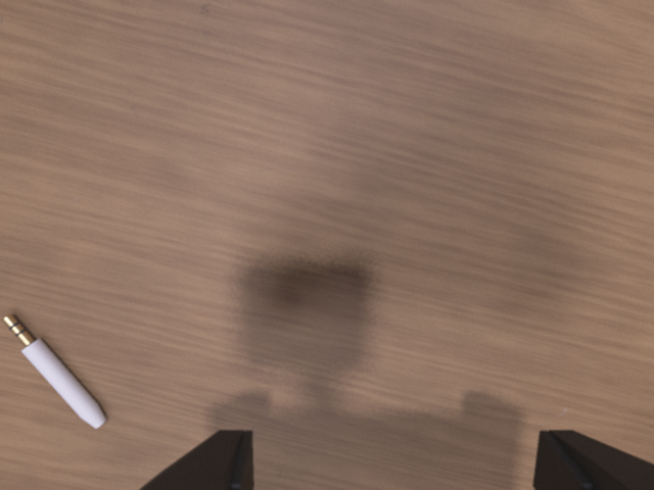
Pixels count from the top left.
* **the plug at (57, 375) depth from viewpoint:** 168 mm.
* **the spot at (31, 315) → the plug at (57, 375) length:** 25 mm.
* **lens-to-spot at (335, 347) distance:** 175 mm.
